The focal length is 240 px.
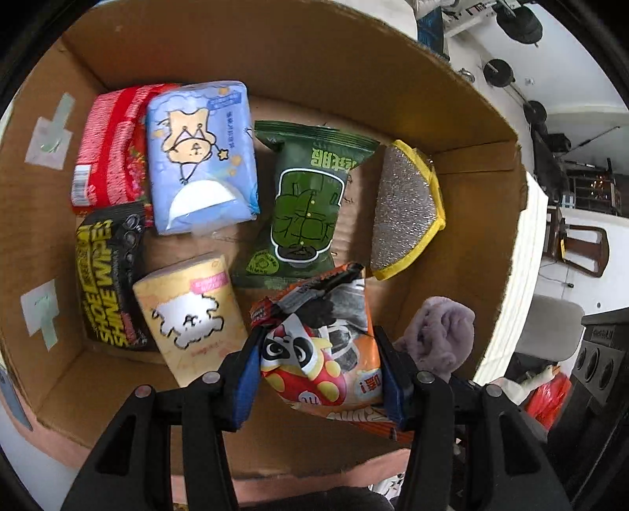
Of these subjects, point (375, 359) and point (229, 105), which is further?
point (229, 105)

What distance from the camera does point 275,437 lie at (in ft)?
0.439

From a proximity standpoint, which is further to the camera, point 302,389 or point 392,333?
point 392,333

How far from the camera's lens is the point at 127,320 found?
0.131 meters

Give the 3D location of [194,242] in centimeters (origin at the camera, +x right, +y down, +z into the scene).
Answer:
(-8.9, -1.8, 16.2)

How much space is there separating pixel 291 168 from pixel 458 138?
147 mm

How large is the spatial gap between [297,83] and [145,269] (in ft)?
0.568

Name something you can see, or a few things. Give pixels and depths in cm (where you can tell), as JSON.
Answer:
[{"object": "orange panda snack bag", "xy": [326, 346], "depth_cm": 9.1}, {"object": "yellow tissue pack", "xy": [193, 315], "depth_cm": 13.1}, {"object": "blue tissue pack", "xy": [201, 157], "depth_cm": 12.8}, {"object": "red pack", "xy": [110, 146]}, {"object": "green snack bag", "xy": [311, 204], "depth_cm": 13.8}, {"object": "black wipes pack", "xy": [106, 271]}]

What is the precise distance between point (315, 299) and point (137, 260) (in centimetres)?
12.4

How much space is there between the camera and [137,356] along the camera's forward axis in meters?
0.158

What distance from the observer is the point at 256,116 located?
154mm

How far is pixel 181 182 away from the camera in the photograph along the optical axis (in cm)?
12.6

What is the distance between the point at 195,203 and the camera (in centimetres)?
13.2

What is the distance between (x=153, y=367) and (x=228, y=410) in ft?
0.505

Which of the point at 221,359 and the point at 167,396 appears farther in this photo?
the point at 221,359

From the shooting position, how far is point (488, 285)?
0.149 m

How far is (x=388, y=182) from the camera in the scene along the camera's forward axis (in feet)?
0.569

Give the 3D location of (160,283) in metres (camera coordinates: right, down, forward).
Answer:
(-0.091, 0.010, 0.121)
